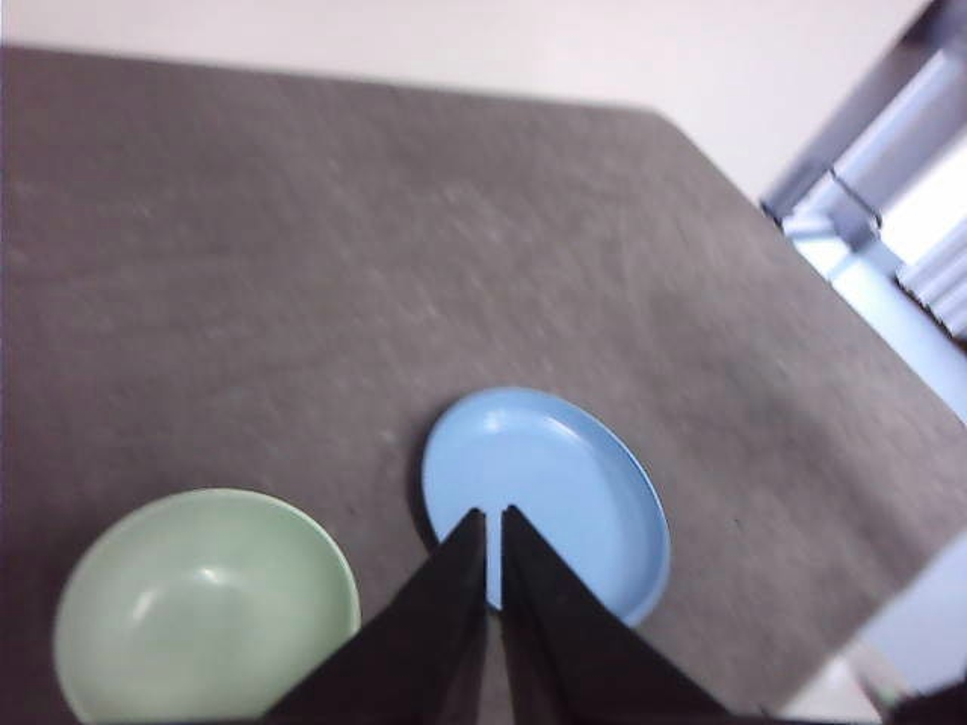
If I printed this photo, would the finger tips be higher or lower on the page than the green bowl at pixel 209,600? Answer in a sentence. The finger tips are higher in the photo.
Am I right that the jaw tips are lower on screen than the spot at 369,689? Nope.
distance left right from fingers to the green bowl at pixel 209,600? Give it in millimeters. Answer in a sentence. Lining my fingers up with the green bowl at pixel 209,600 takes a sideways move of 162 millimeters left.
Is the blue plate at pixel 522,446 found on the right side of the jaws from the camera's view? Yep.
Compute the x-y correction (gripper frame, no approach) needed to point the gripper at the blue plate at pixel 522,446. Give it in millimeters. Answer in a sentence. In the tool frame, pointing the fingers straight at the blue plate at pixel 522,446 calls for a shift of 21 millimeters right and 186 millimeters down.
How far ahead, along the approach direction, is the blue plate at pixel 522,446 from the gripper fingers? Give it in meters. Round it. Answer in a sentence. The approach depth from the fingertips to the blue plate at pixel 522,446 is about 0.39 meters.
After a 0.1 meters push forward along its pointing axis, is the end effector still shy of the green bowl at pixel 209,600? Yep.
